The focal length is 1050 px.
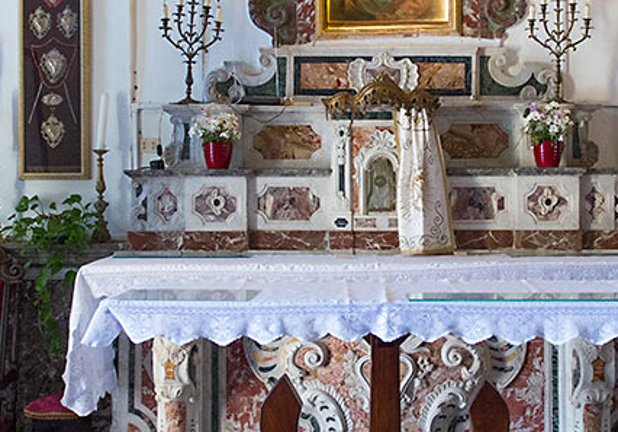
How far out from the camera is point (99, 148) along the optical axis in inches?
263

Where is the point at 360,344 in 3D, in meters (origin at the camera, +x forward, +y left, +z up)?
(5.67, -0.28, -0.69)

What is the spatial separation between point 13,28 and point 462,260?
327 centimetres

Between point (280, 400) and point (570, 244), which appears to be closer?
point (280, 400)

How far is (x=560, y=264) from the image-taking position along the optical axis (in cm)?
537

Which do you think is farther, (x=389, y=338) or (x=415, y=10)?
(x=415, y=10)

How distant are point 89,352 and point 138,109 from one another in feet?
7.14

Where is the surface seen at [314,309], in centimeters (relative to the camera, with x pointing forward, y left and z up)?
(397, -2, -35)

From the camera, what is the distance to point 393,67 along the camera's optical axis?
636 centimetres

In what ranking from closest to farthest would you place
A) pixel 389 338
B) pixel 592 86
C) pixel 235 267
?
pixel 389 338 < pixel 235 267 < pixel 592 86

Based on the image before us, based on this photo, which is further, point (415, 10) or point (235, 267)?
point (415, 10)

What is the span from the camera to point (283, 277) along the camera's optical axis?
17.5 feet

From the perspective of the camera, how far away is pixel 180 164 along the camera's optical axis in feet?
20.6

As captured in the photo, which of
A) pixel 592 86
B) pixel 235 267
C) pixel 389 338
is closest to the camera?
pixel 389 338

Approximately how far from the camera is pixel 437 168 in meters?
5.83

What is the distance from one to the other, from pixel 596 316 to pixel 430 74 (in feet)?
9.06

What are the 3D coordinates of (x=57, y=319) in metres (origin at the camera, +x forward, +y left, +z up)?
(6.57, 1.52, -0.63)

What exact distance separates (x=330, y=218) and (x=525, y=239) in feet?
3.71

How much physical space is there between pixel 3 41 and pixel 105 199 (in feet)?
3.92

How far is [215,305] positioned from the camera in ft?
13.4

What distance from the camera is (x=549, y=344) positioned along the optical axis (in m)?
5.81

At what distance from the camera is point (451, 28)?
21.0 ft

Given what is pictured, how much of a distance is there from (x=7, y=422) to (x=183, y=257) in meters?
1.45
